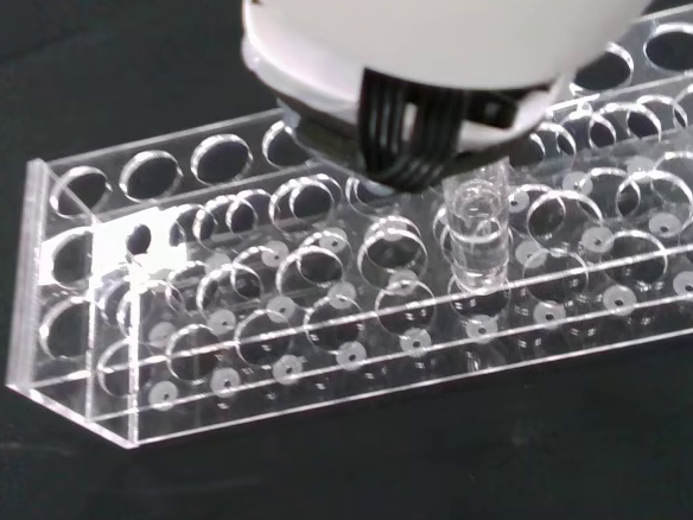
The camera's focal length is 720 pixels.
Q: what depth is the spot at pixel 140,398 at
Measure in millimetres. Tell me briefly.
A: In camera coordinates, the spot at pixel 140,398 has a depth of 269 mm.
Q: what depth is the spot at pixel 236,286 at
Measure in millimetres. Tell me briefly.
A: In camera coordinates, the spot at pixel 236,286 has a depth of 281 mm.
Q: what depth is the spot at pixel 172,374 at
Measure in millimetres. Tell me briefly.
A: In camera coordinates, the spot at pixel 172,374 has a depth of 272 mm.
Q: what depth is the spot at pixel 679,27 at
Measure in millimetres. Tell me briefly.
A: In camera coordinates, the spot at pixel 679,27 has a depth of 221 mm.
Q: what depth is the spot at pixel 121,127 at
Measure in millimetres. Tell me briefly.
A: In camera coordinates, the spot at pixel 121,127 has a depth of 342 mm.
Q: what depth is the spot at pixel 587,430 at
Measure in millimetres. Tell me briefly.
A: In camera coordinates, the spot at pixel 587,430 has a depth of 241 mm.
